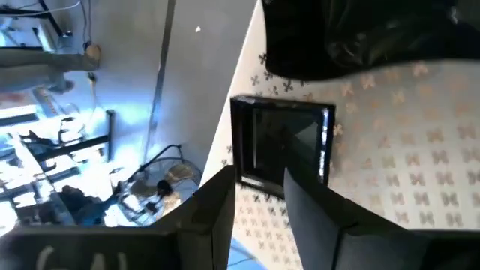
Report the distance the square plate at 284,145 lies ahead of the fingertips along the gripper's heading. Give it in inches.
Close to 1.8 inches.
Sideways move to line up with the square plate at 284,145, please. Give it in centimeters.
Best guess: 1.7 centimeters to the right.
